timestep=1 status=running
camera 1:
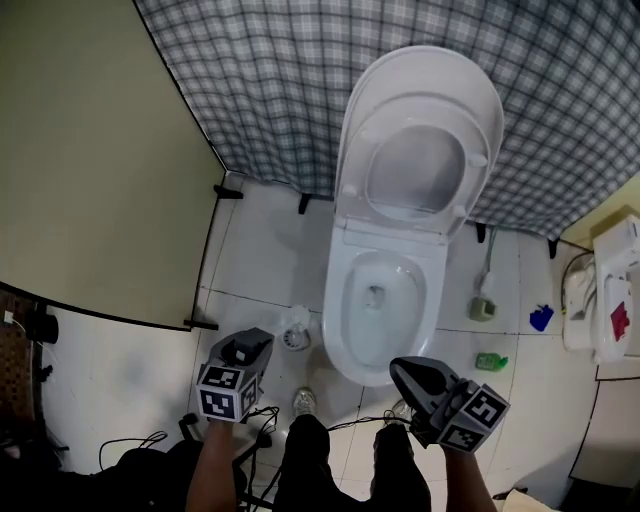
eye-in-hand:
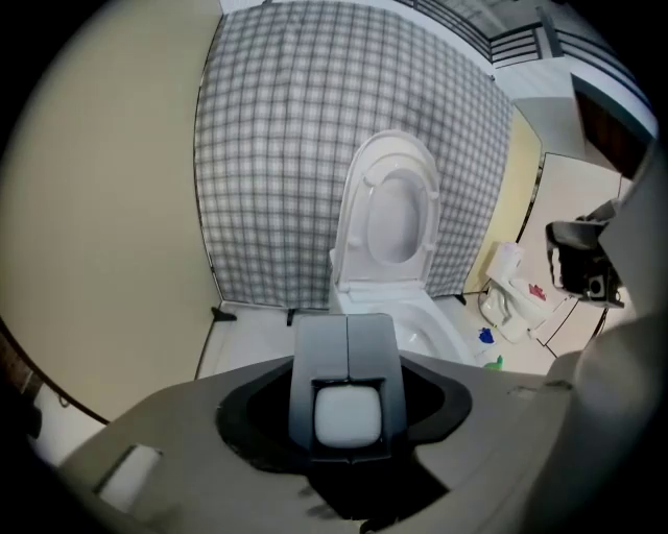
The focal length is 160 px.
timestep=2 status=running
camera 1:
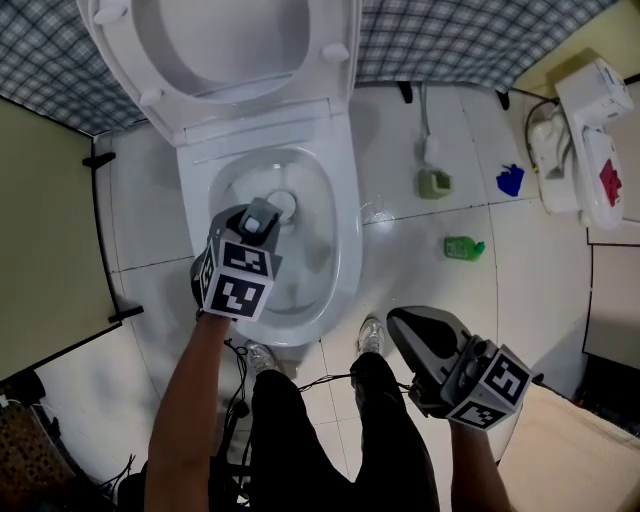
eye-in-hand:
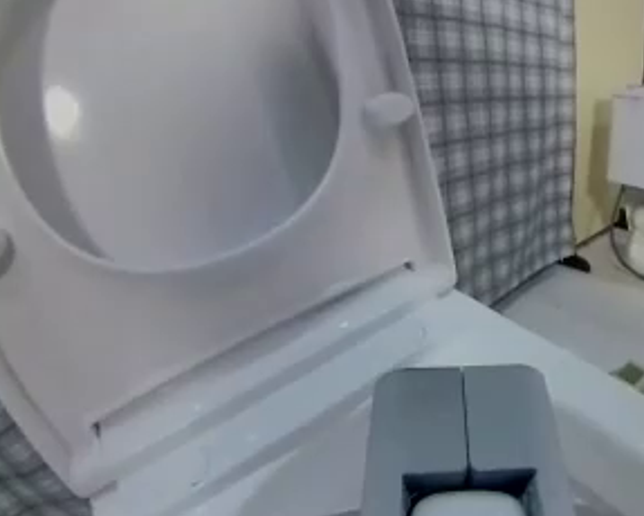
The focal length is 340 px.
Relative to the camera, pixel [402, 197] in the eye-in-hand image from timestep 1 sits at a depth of 50.5 centimeters.
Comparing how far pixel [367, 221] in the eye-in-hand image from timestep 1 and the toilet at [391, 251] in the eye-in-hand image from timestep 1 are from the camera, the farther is the toilet at [391, 251] in the eye-in-hand image from timestep 1.
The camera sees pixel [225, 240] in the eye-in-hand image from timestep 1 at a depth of 70.9 centimeters.
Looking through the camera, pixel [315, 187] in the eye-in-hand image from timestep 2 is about 30.2 centimeters away.
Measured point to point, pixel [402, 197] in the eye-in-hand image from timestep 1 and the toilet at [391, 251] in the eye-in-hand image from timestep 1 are 20.1 centimeters apart.
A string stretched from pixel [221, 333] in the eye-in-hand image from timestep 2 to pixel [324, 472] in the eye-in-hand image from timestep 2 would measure 12.3 centimeters.
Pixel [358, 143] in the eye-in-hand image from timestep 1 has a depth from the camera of 54.7 centimeters.
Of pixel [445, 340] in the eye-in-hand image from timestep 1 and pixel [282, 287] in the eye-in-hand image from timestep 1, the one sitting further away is pixel [282, 287] in the eye-in-hand image from timestep 1.
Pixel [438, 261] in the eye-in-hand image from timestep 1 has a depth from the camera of 96.8 centimeters.
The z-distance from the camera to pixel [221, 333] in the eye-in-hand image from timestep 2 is 24.6 centimeters.
